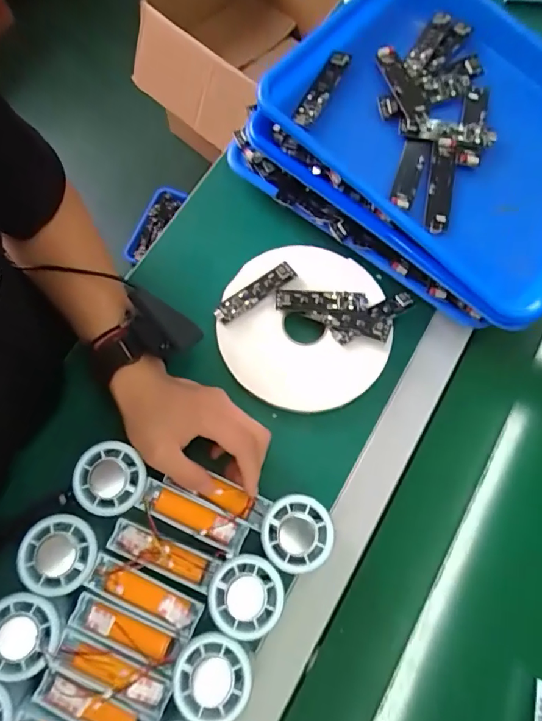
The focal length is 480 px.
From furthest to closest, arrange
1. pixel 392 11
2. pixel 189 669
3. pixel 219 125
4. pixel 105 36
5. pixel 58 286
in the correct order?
pixel 105 36, pixel 219 125, pixel 392 11, pixel 58 286, pixel 189 669

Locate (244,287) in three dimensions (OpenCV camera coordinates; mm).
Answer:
(-27, -75, 482)

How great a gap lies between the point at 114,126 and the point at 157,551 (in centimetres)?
132.3

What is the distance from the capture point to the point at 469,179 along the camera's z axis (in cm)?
45.4

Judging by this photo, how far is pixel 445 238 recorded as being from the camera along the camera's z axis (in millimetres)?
449

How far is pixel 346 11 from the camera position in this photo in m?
0.473

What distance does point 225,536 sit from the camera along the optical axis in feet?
1.344

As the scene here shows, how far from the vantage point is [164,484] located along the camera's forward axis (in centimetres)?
41.7

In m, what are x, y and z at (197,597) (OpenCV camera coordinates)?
(-0.060, 0.192, 0.393)

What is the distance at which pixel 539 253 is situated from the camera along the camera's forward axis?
44.7cm

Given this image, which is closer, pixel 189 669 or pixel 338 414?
pixel 189 669

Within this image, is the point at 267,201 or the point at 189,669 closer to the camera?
the point at 189,669

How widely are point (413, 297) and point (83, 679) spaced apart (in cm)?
43.4

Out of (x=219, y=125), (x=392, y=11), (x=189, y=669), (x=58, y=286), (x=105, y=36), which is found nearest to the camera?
(x=189, y=669)

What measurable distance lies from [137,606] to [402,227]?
1.280ft

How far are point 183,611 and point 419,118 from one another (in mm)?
481

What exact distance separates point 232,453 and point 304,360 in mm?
127

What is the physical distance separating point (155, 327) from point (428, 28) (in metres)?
0.394

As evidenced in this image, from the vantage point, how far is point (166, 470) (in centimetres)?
39.4

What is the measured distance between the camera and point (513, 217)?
455 mm

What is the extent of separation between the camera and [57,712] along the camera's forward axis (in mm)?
370

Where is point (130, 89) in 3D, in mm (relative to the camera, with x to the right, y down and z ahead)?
(-398, -767, 1315)

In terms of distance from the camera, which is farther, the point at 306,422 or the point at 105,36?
the point at 105,36
